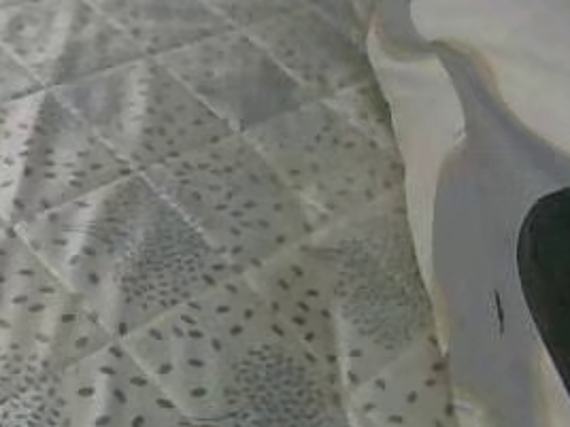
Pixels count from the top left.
How far back from the lens is the spot at pixel 375,315, in inches? No need to be exact.
Answer: About 22 inches.
Guess how far the spot at pixel 488,109 is from the lens. I need it in inches. No need to be exact.
Answer: About 21 inches.
Report the depth value at the spot at pixel 115,86. I need it in inches. No need to be exact.
Answer: About 25 inches.
Which is the more distant of the spot at pixel 24,49 and the spot at pixel 237,345?
Answer: The spot at pixel 24,49.
Estimate depth: the spot at pixel 277,88. I need it in inches. No need to be exact.
Answer: About 27 inches.
